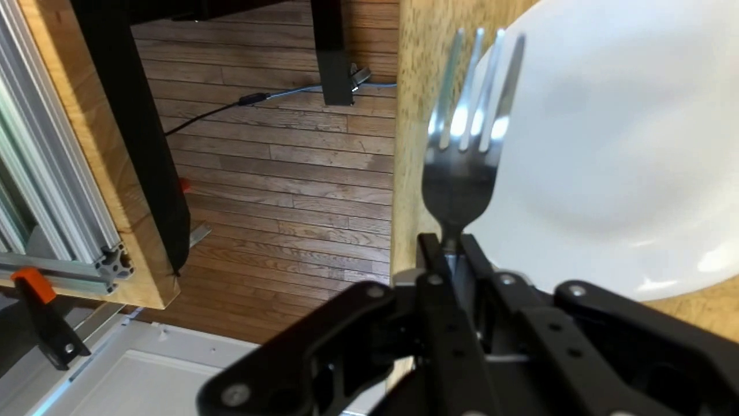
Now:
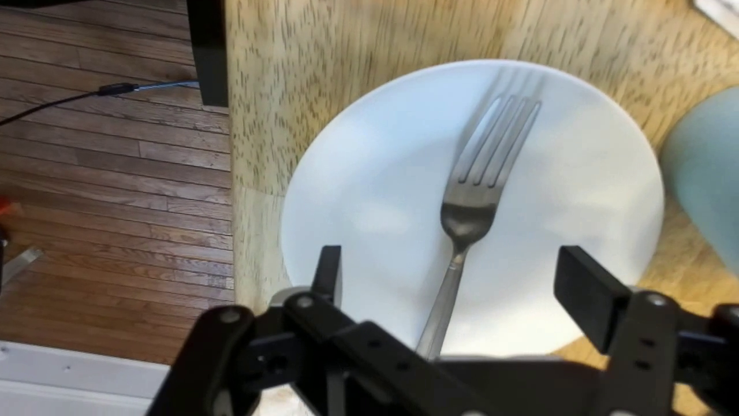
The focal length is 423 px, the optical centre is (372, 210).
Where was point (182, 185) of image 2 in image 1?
[305, 183]
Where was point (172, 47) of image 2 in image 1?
[297, 56]
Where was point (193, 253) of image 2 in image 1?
[315, 247]
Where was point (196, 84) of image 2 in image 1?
[319, 88]
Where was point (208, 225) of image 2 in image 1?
[327, 219]
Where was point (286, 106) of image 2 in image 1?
[452, 34]
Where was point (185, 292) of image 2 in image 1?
[308, 284]
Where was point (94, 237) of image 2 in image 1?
[234, 233]
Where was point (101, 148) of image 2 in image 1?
[239, 153]
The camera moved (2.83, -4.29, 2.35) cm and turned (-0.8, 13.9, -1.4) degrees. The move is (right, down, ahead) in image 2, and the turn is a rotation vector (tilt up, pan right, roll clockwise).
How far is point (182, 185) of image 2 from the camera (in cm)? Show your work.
In image 1: (305, 183)
Lens distortion: small
Corrected for the turn = (305, 183) rotated by (0.8, -13.9, 1.4) degrees = (194, 172)
Parallax in y = 172 - 185 = -13 px
Pixels from centre = 172 - 210 = -38 px
Depth = (focal length * move down - pixels from centre * move ahead) / parallax = (423 * (-4.29) - (-38) * 2.35) / (-13) = (-1814.67 - (-89.3)) / (-13) = -1725.37 / (-13) = 132.7 cm
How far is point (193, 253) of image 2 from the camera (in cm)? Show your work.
In image 1: (315, 247)
Lens distortion: small
Corrected for the turn = (315, 247) rotated by (0.8, -13.9, 1.4) degrees = (204, 240)
Parallax in y = 240 - 253 = -13 px
Pixels from centre = 240 - 210 = 30 px
Depth = (focal length * move down - pixels from centre * move ahead) / parallax = (423 * (-4.29) - 30 * 2.35) / (-13) = (-1814.67 - 70.5) / (-13) = -1885.17 / (-13) = 145.0 cm
